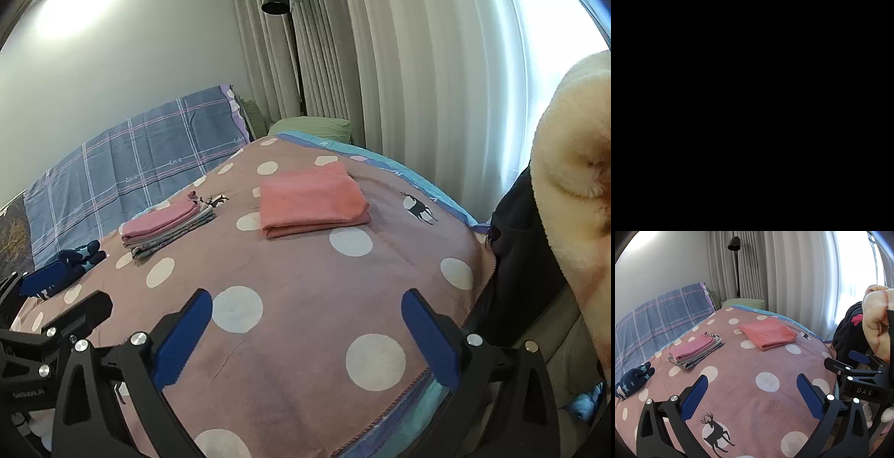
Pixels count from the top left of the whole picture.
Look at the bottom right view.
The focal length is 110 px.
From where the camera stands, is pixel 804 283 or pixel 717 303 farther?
pixel 717 303

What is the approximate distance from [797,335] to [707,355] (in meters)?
0.432

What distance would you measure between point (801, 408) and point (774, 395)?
3.11 inches

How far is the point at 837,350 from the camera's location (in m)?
0.441

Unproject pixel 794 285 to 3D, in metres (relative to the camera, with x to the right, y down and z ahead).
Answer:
(0.372, -0.537, 0.824)

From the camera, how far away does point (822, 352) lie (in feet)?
1.406

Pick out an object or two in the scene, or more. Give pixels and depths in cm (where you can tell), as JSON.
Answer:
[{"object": "folded salmon-pink cloth", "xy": [768, 333], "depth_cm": 44.6}, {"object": "cream fleece", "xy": [876, 321]}, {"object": "polka-dot blanket", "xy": [736, 371], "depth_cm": 32.2}, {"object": "dark blue star-patterned garment", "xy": [634, 381]}, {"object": "plaid pillow", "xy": [661, 323]}]

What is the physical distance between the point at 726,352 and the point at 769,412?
27.1 centimetres

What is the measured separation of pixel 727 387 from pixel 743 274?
113.9 cm

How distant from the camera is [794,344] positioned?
449mm

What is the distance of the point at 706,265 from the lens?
1.142 metres

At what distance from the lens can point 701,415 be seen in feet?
0.679

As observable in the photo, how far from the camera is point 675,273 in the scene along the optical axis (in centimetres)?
82.7

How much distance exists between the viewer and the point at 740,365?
1.105 ft

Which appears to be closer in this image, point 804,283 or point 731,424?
point 731,424

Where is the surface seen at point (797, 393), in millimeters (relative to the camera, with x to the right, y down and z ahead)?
(121, 131, 254)

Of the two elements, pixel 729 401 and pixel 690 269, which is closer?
pixel 729 401

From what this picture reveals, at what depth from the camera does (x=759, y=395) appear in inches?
9.97
